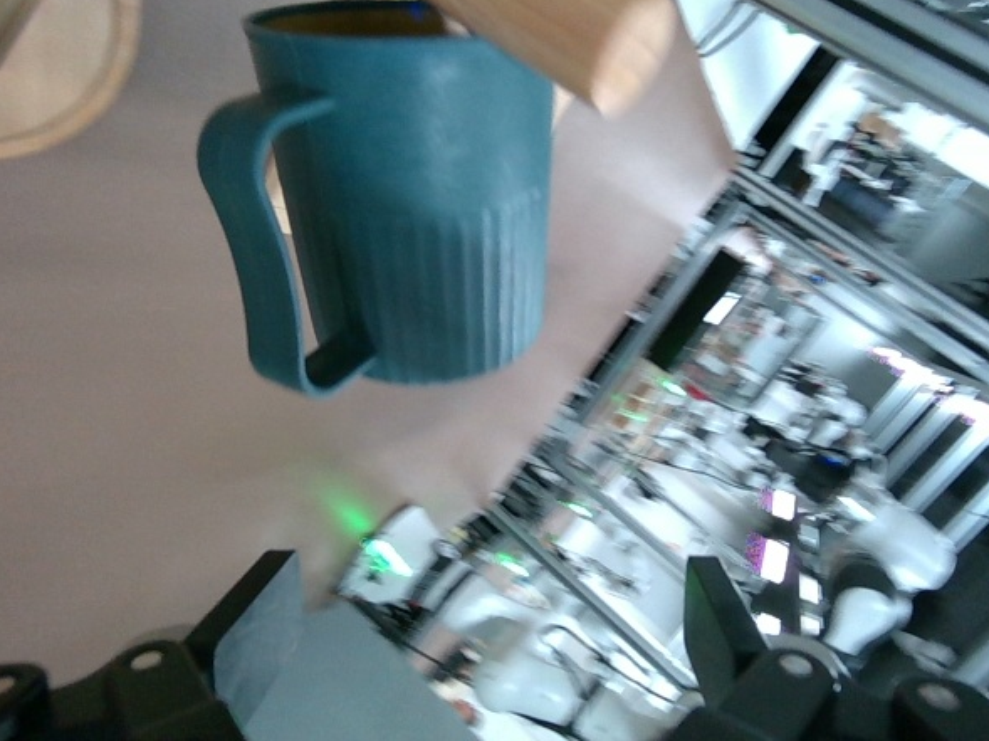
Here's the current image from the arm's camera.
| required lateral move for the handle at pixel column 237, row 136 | Left |
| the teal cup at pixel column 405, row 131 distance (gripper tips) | 0.115m |
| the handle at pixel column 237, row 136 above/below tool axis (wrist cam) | Up 0.109m |
